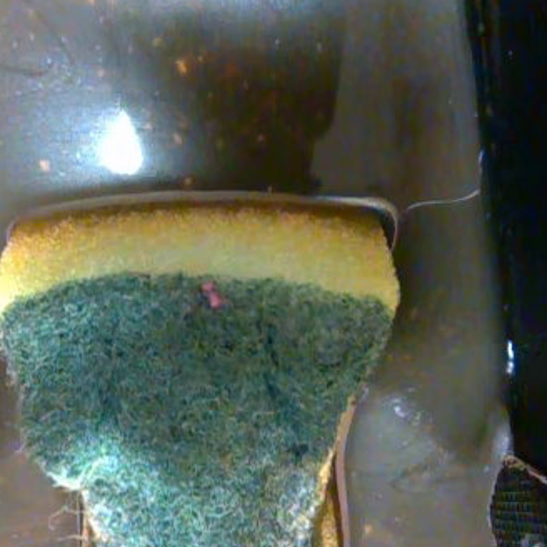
Work out how far the gripper fingertips are from the sponge. Answer in m. Tell me briefly. Around 0.030 m, I'd say.
